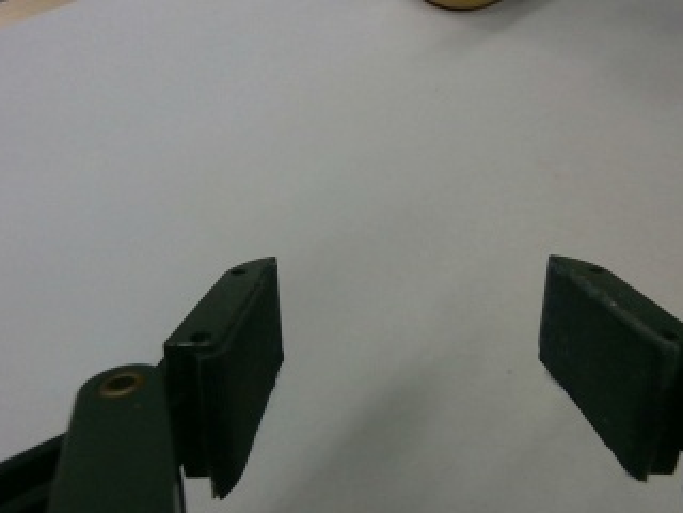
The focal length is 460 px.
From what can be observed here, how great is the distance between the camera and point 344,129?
219mm

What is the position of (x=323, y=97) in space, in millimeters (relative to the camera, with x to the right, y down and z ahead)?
(-9, -80, 235)

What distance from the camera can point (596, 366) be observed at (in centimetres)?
8.0

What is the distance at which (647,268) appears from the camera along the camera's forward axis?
0.520 ft

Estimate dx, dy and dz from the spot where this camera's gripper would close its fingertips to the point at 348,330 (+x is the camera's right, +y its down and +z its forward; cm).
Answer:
(-1.5, 1.7, 4.4)

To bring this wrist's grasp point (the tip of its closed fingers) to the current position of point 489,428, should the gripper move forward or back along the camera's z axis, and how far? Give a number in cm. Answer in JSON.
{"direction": "forward", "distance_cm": 2.0}

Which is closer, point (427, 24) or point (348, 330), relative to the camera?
point (348, 330)

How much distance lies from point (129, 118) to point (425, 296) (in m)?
0.176

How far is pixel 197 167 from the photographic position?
0.694ft

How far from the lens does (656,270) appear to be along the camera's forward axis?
0.158 metres

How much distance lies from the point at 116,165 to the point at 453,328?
167 mm

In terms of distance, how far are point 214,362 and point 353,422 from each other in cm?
8.1

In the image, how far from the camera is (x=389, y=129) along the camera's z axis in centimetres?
21.6

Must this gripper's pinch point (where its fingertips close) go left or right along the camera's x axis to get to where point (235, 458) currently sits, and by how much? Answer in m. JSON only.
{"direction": "left", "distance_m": 0.034}

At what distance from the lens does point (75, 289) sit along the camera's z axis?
0.583 feet

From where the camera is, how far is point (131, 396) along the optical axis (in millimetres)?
65

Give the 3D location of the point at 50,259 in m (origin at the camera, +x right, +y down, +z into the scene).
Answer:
(-0.113, 0.001, 0.188)

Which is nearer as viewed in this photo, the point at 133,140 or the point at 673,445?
the point at 673,445

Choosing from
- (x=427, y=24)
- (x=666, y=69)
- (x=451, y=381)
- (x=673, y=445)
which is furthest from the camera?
(x=427, y=24)

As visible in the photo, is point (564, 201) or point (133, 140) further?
point (133, 140)

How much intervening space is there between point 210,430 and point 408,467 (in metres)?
0.078

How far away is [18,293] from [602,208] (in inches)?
8.88

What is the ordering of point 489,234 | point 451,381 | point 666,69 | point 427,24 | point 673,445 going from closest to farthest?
point 673,445 → point 451,381 → point 489,234 → point 666,69 → point 427,24

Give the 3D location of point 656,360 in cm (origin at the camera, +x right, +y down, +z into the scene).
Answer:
(4.7, 1.5, 6.5)

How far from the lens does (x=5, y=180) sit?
218mm

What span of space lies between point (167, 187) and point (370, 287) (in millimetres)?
103

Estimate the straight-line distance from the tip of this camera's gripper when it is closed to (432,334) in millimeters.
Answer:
46
